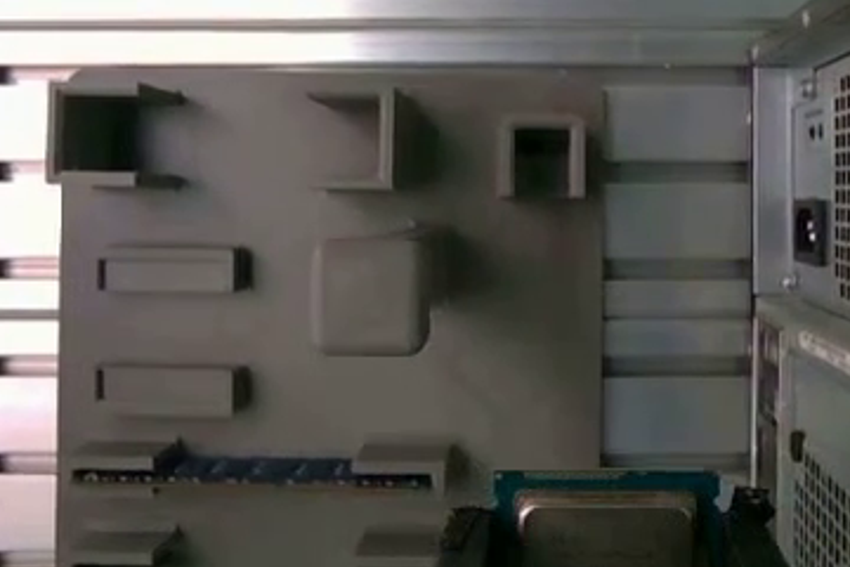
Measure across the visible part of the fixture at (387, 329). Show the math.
Actual size: about 22.2 cm
Opposite edges: (59, 328), (609, 331)
Size in pixels = sqrt((609 - 59)^2 + (331 - 328)^2) = 550 px
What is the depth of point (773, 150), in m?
0.375
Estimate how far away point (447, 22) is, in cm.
38.6
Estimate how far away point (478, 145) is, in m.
0.378
